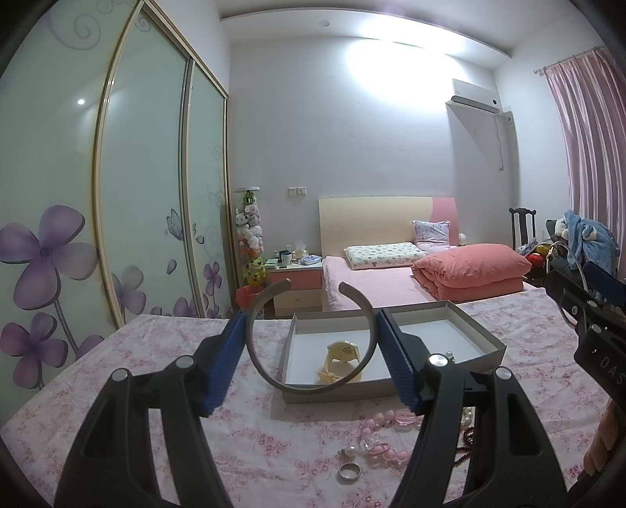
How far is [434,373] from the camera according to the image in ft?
0.22

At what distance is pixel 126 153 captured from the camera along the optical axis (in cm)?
80.4

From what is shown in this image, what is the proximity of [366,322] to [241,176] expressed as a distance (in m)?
2.14

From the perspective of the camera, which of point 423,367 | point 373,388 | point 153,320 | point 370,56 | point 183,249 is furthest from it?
point 370,56

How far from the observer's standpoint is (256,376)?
312mm

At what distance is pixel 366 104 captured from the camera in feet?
6.83

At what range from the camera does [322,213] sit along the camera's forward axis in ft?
7.32

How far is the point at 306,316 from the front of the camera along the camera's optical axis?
1.475 ft

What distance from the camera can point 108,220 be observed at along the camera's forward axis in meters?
0.73

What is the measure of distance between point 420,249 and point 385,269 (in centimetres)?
48.2

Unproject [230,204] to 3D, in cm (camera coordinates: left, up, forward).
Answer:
(79.7, 48.6, 221.3)

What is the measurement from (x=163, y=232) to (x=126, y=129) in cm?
62.9

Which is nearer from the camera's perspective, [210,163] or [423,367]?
[423,367]

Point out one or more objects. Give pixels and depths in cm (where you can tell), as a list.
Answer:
- open grey cuff bangle [270, 375]
- flowered pink bedspread [129, 363]: 30.2 cm

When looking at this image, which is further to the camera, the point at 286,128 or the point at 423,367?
the point at 286,128

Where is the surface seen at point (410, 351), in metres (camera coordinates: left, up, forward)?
(-0.036, -0.036, 0.079)

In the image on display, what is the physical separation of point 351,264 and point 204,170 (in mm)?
1404

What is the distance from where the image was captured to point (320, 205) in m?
2.22
